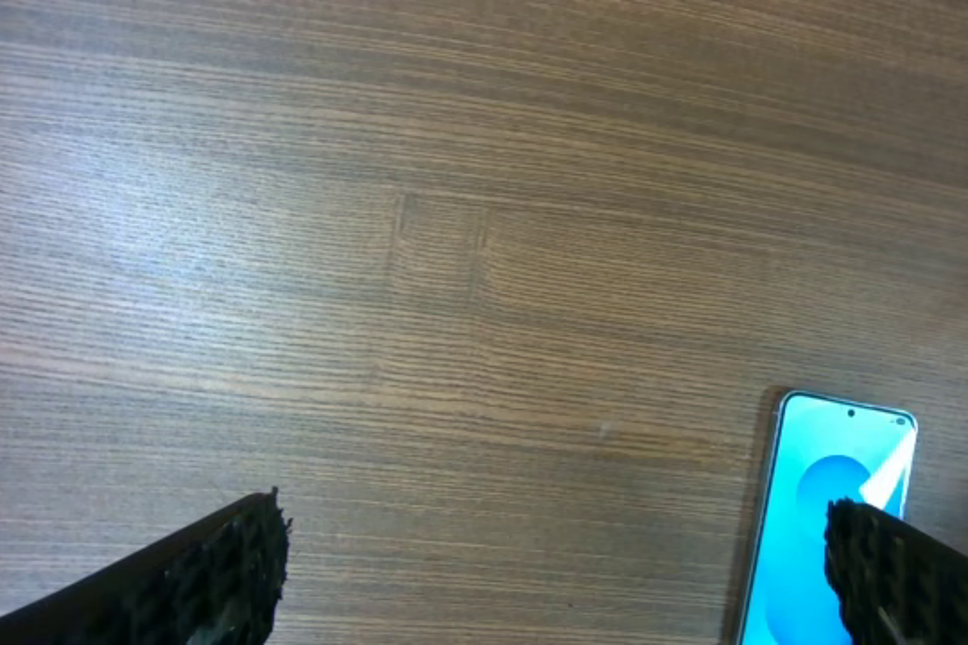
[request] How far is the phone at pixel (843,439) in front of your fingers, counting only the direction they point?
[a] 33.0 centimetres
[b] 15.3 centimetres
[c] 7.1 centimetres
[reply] [b] 15.3 centimetres
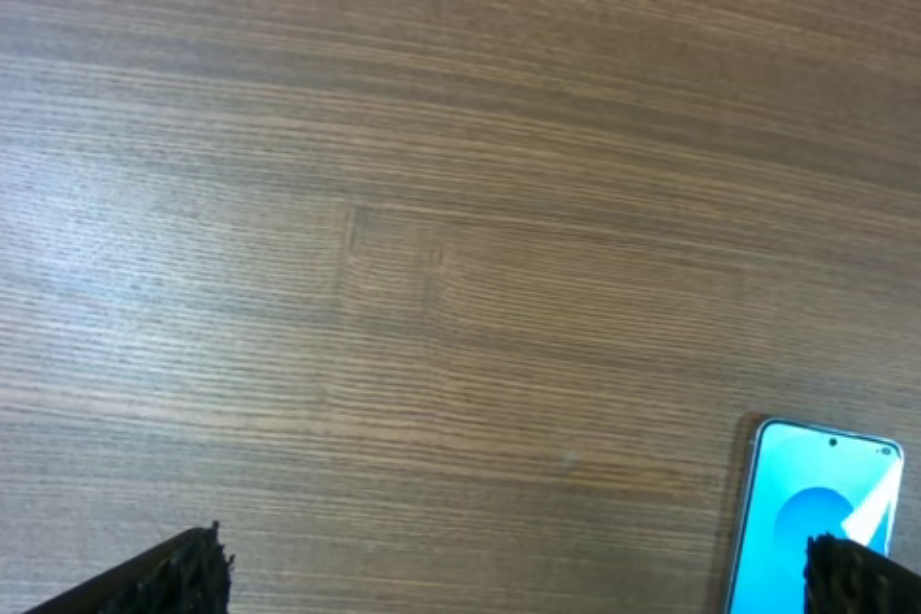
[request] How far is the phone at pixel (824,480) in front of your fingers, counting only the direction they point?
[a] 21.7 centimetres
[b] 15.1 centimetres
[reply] [b] 15.1 centimetres
